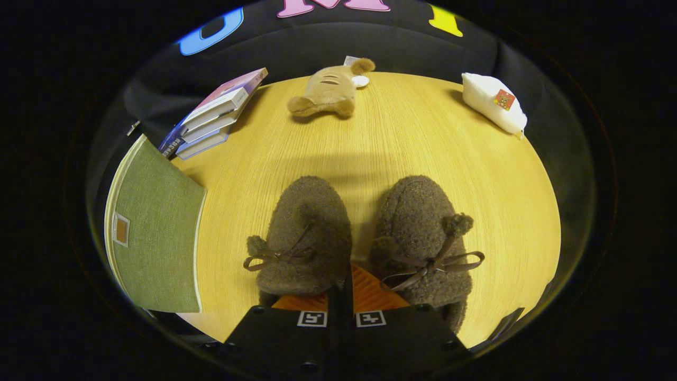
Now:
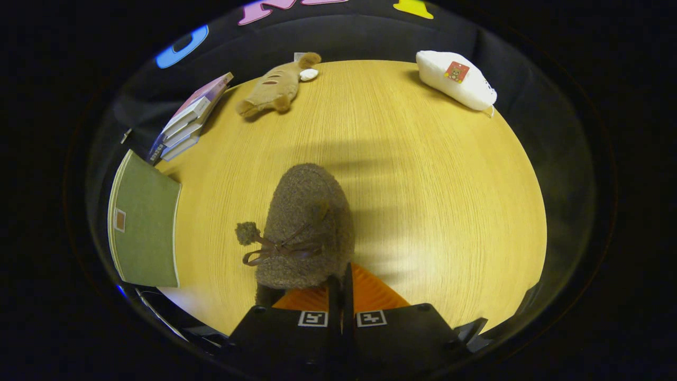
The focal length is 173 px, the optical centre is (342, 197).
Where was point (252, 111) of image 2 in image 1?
[310, 110]
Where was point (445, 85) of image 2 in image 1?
[488, 110]
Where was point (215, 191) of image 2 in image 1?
[263, 199]
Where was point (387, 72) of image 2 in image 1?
[432, 89]
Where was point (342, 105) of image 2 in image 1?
[407, 118]
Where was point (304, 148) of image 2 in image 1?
[383, 159]
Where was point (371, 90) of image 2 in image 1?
[426, 107]
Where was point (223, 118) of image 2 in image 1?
[258, 117]
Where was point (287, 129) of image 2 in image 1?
[355, 136]
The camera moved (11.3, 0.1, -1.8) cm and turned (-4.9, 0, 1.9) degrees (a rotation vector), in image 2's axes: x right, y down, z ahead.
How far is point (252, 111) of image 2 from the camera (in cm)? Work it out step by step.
Same point in image 1: (310, 110)
Lens distortion: too large to triangulate
Depth ≈ 26.4 cm
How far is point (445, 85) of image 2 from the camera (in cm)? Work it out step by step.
Same point in image 1: (488, 110)
Lens distortion: too large to triangulate
Depth ≈ 22.2 cm
